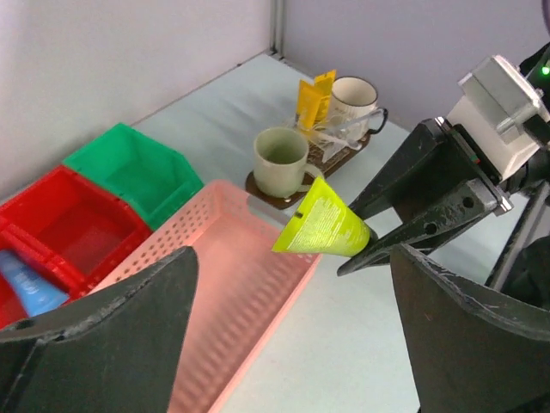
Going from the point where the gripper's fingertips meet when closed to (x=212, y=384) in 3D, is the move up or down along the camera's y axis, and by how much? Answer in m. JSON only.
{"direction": "down", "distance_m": 0.210}

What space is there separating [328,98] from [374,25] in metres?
0.28

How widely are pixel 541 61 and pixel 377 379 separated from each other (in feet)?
1.38

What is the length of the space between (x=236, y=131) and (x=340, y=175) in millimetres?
236

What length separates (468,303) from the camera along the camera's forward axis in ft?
0.27

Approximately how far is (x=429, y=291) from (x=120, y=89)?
0.75 m

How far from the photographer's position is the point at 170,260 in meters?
0.12

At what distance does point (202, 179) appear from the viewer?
0.69 metres

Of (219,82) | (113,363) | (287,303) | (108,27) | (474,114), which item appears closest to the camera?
(113,363)

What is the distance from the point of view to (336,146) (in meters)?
0.63

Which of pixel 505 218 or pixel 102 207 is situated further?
pixel 505 218

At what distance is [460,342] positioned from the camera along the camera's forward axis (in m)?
0.08

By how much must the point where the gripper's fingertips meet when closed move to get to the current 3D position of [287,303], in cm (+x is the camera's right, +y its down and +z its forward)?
(0.9, 10.3, 32.0)

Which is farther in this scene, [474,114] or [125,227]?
[125,227]

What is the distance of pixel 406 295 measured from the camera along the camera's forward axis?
0.12 meters

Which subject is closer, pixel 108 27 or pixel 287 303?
pixel 287 303

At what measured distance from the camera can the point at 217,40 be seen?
84.2 cm

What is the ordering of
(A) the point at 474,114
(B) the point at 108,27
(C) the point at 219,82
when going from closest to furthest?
(A) the point at 474,114 → (B) the point at 108,27 → (C) the point at 219,82

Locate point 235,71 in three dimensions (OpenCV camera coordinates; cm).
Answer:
(-9.6, -32.6, 90.1)

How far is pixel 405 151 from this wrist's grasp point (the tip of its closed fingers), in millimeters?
155

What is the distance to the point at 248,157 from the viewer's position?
2.393ft

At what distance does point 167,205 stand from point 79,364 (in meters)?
0.54

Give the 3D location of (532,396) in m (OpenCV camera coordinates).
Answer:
(0.043, 0.032, 0.059)

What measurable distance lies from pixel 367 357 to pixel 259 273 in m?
0.20

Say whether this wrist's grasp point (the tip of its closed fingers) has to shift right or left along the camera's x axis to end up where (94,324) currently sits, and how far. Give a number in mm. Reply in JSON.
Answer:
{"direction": "left", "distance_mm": 44}

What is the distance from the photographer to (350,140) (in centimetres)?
64.2

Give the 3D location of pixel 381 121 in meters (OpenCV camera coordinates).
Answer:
(0.197, -0.156, 0.670)
